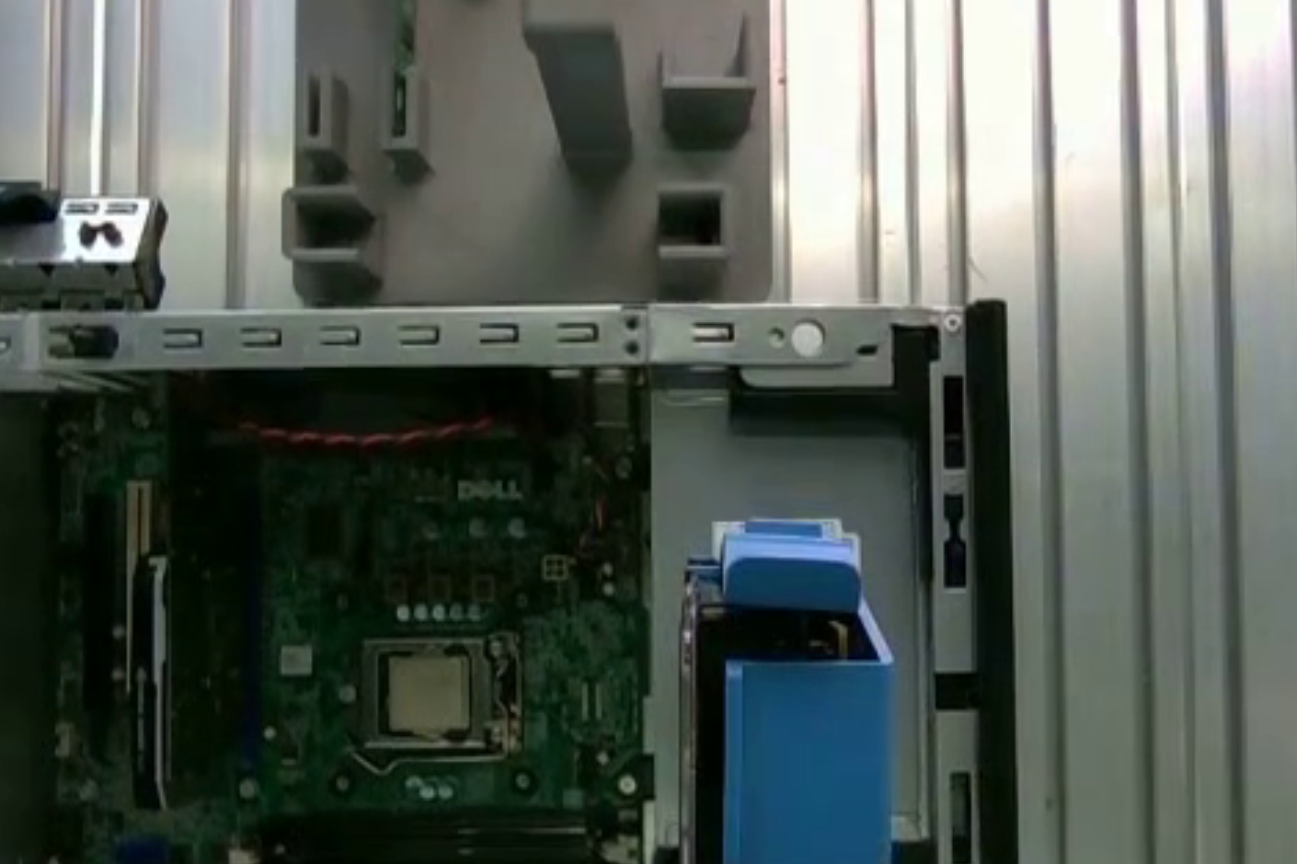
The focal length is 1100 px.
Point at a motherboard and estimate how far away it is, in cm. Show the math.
Position in the image: (354, 603)
Edge pixels: (59, 691), (644, 691)
Apparent size = 644 - 59 = 585 px
Physical size: about 24.3 cm
Distance = focal length * physical size / apparent size = 1100 * 24.3 / 585 = 45.7 cm
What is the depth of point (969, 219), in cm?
48.5
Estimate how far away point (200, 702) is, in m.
0.40
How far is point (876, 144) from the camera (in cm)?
48.5
